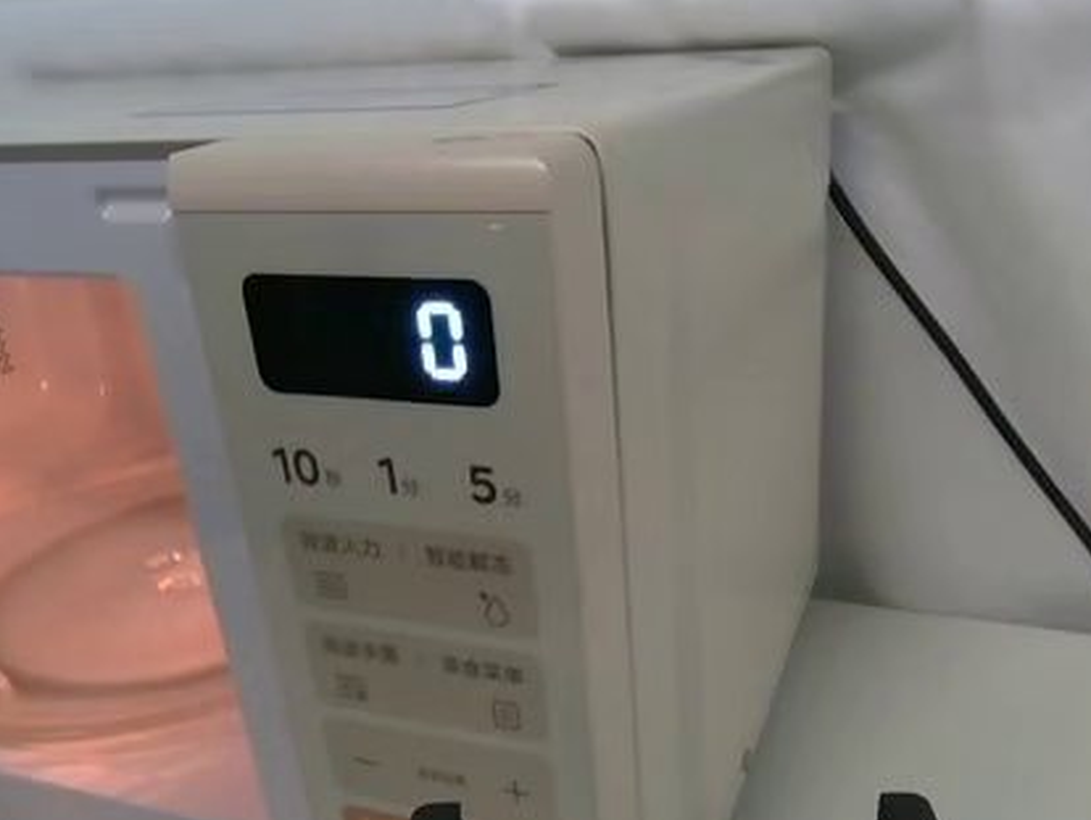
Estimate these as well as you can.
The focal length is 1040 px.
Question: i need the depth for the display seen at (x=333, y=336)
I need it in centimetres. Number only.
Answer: 19.6

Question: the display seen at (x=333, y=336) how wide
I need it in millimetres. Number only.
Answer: 23

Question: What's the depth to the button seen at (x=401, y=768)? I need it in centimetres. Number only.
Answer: 24.0

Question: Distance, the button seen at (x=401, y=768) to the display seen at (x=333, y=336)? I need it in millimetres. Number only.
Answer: 104

